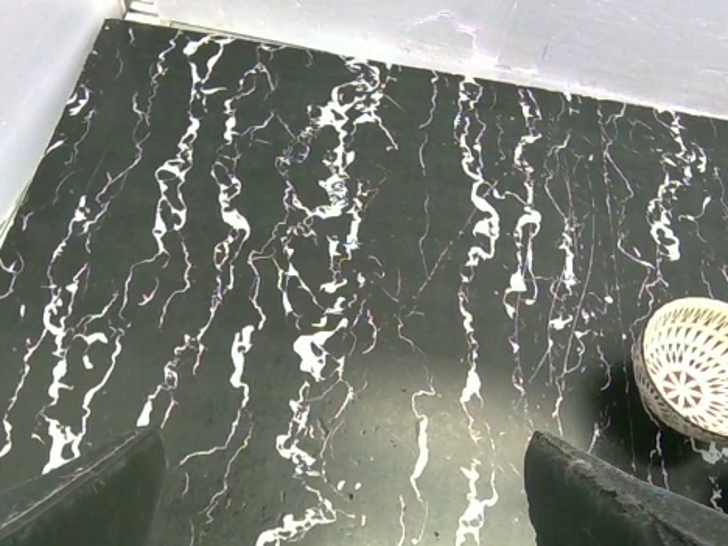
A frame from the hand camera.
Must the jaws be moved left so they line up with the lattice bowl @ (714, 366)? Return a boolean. false
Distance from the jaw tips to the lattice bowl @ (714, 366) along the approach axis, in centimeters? 22.3
